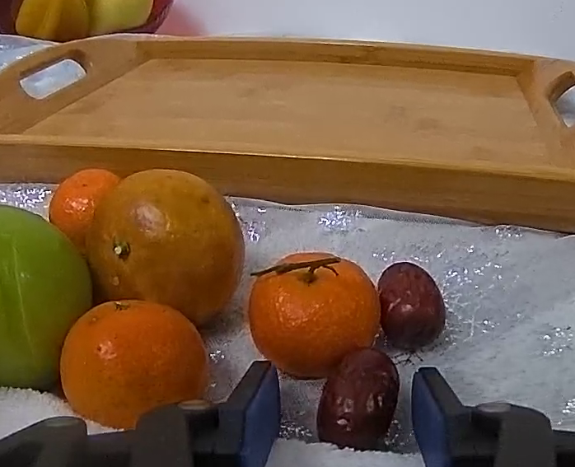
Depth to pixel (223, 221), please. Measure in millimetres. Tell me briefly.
In this image, the depth of pixel (223, 221) is roughly 193 mm.

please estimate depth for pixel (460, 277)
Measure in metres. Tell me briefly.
From where the picture was taken, pixel (460, 277) is about 0.216 m away.

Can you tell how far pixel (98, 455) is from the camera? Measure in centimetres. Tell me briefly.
Measured from the camera, pixel (98, 455) is 8.9 cm away.

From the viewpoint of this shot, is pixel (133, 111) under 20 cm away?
no

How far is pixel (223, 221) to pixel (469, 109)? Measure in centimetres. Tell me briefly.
As the crow flies, pixel (223, 221) to pixel (469, 109) is 22.9 cm.

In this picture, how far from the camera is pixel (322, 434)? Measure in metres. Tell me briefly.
From the viewpoint of this photo, pixel (322, 434) is 0.157 m away.

